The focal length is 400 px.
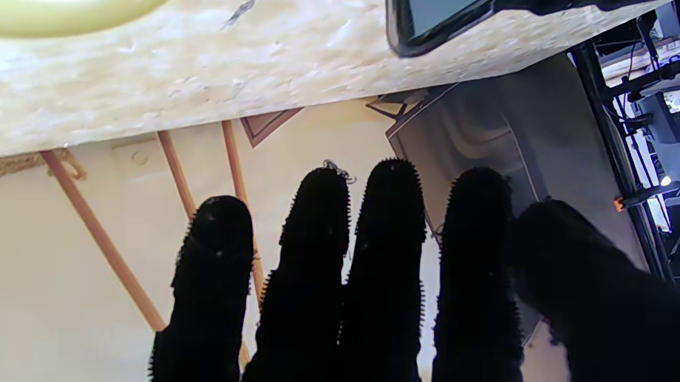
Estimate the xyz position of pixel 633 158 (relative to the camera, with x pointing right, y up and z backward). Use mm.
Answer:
(559, 62, -728)

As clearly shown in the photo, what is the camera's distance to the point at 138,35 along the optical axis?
237mm

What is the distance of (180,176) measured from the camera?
1.509ft

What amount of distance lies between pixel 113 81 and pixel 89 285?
8.43 inches

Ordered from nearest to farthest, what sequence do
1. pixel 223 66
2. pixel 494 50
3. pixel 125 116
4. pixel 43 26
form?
pixel 43 26
pixel 223 66
pixel 125 116
pixel 494 50

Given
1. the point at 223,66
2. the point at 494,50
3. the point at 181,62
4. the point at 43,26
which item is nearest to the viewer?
the point at 43,26

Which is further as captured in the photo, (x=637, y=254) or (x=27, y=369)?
(x=637, y=254)

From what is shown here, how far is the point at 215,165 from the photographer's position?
18.82 inches

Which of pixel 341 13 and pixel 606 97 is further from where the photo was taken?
pixel 606 97

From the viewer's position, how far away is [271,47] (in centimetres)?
31.8

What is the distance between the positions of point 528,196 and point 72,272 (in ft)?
2.294

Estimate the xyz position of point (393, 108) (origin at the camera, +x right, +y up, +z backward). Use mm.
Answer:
(85, 130, -633)

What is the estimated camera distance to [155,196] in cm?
44.4

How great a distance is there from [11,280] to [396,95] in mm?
516

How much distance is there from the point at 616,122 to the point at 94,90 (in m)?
0.818

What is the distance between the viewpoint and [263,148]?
0.507 metres

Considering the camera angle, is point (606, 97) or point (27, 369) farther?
point (606, 97)

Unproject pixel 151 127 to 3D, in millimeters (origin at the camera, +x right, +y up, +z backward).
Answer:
(-186, 63, -418)

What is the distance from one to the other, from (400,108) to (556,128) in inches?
13.42

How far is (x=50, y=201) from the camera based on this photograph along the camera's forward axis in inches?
15.62

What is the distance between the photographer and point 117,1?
173mm

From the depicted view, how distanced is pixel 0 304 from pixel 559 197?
0.808 metres

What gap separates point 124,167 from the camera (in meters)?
0.433
